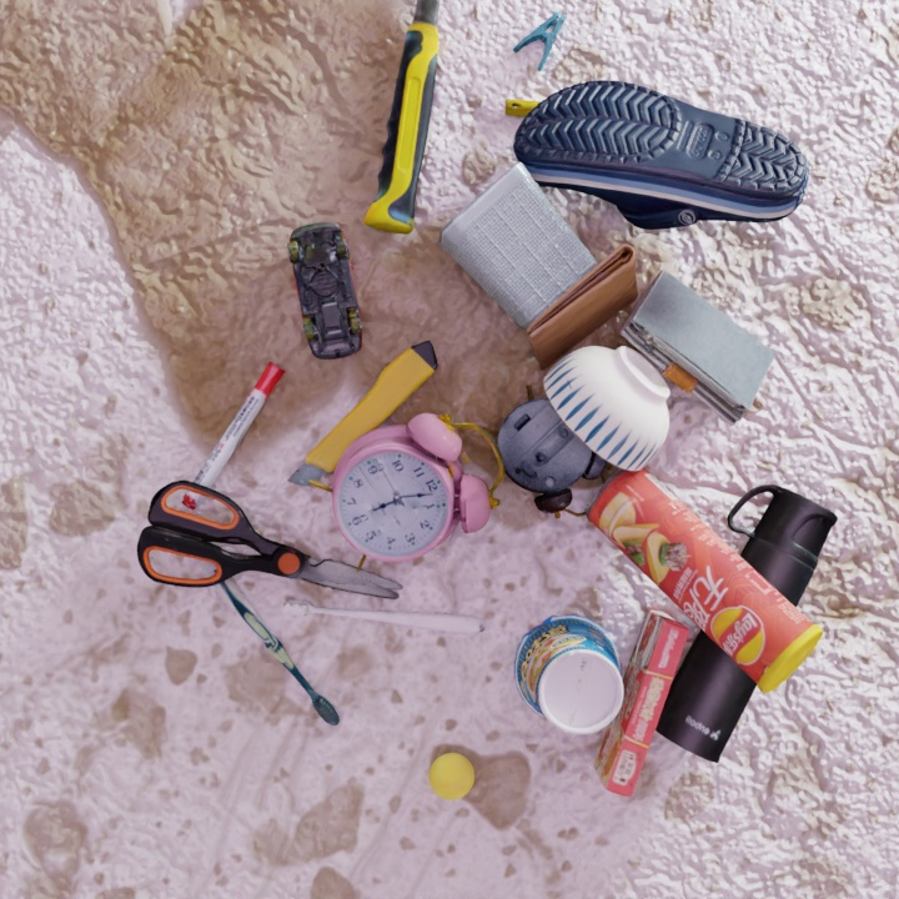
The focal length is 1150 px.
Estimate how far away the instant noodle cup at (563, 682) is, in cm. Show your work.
Edge pixels: (569, 614), (570, 734)
Physical span across the line of sight ≈ 10.2 cm
Span in pixels = √((570 - 569)² + (734 - 614)²) = 120 px
Distance = focal length × physical span / span in pixels = 1150 × 10.2 / 120 = 97.8 cm
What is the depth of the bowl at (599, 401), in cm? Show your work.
Edge pixels: (566, 354), (661, 448)
Physical span across the line of sight ≈ 11.3 cm
Span in pixels = √((661 - 566)² + (448 - 354)²) = 134 px
Distance = focal length × physical span / span in pixels = 1150 × 11.3 / 134 = 97.0 cm
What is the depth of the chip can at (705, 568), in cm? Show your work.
Edge pixels: (609, 480), (798, 667)
Physical span across the line of sight ≈ 22.5 cm
Span in pixels = √((798 - 609)² + (667 - 480)²) = 266 px
Distance = focal length × physical span / span in pixels = 1150 × 22.5 / 266 = 97.3 cm
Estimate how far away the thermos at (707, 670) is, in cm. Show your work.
Edge pixels: (793, 491), (682, 748)
Physical span across the line of sight ≈ 24.9 cm
Span in pixels = √((793 - 682)² + (748 - 491)²) = 280 px
Distance = focal length × physical span / span in pixels = 1150 × 24.9 / 280 = 102.3 cm
